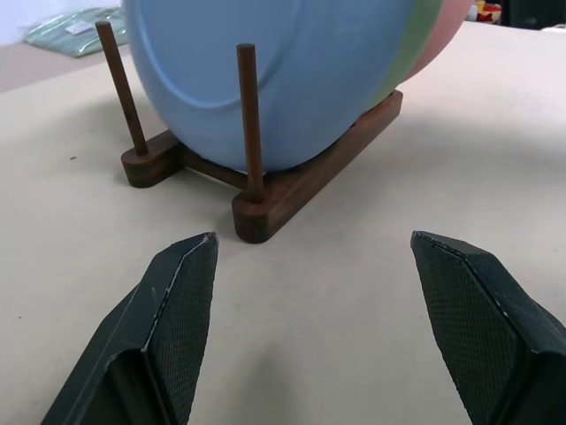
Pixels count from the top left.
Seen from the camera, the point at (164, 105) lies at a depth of 21 cm.
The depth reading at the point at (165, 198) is 22 cm.
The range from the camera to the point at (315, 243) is 19 cm.
